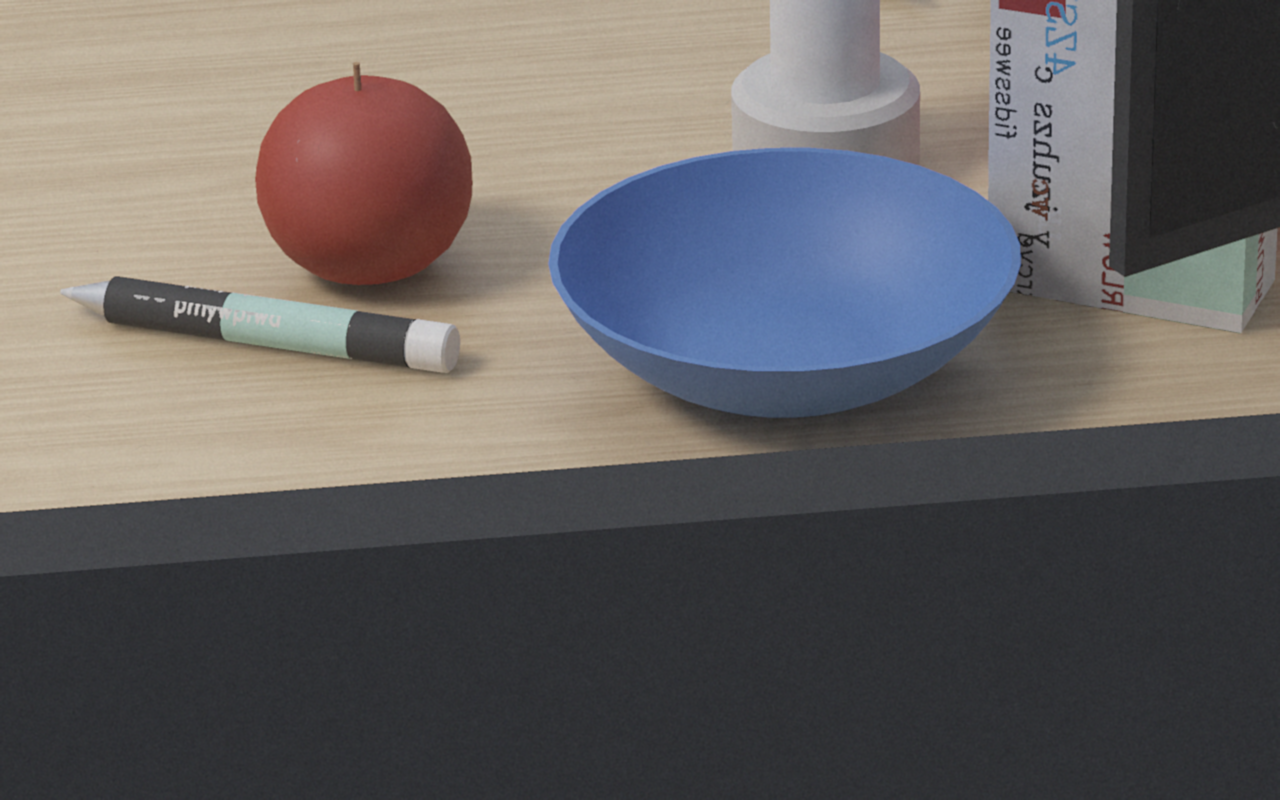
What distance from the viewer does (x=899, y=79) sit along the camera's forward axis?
5.122ft

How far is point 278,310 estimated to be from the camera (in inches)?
57.62

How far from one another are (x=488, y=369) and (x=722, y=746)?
29.28 inches

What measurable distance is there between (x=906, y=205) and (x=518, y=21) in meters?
0.266

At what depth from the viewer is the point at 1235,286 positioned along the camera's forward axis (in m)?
1.453

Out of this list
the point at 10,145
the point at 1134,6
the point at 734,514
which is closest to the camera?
the point at 734,514

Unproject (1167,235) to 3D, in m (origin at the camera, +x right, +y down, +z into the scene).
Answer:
(0.161, -0.050, 1.305)

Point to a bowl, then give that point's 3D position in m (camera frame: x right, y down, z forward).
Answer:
(785, 276), at (0.051, -0.043, 1.492)

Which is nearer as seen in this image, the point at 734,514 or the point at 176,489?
the point at 734,514

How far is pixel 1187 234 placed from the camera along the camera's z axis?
4.295 ft

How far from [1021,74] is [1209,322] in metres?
0.108

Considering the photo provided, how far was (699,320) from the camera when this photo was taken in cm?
147.2

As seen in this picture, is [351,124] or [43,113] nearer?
[351,124]

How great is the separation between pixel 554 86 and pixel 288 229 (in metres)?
0.196

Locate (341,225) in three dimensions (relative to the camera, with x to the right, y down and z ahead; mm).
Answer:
(-103, -60, 1470)

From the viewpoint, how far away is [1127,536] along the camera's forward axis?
0.705m

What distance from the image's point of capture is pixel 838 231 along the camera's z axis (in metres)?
1.495

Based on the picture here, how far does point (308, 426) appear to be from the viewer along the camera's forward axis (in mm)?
1426
